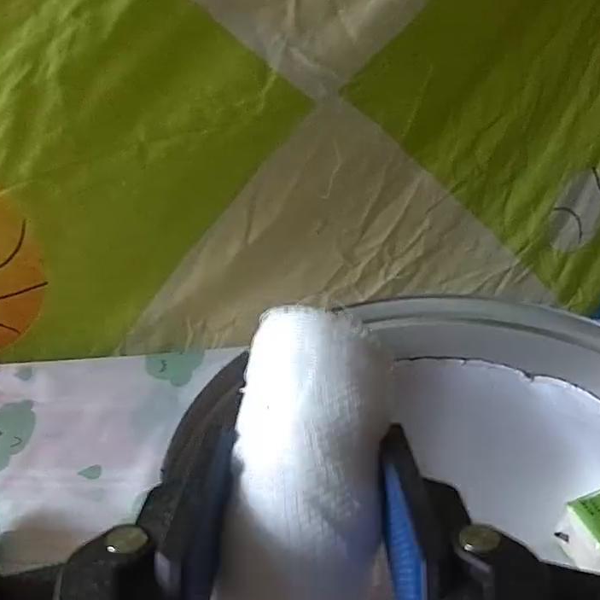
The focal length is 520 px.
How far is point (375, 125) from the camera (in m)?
0.310
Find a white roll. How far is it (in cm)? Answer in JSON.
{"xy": [300, 525], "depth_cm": 9.0}
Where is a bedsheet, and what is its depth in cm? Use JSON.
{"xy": [26, 43], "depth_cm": 22.2}
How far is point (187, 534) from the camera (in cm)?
8.0
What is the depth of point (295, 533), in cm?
8.9
